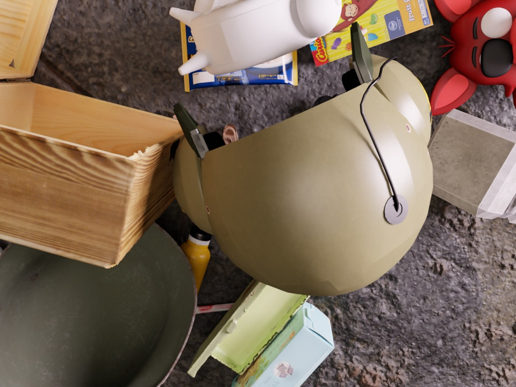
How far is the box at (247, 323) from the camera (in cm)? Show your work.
Opposite edges: (270, 286), (193, 377)
True size ≈ 15.3 cm
Size in the image = √((270 − 193)² + (377 − 286)²) = 119 px
Focal length ≈ 490 px
Distance from the camera = focal length × true size ÷ size in the image = 490 × 15.3 ÷ 119 = 63.0 cm
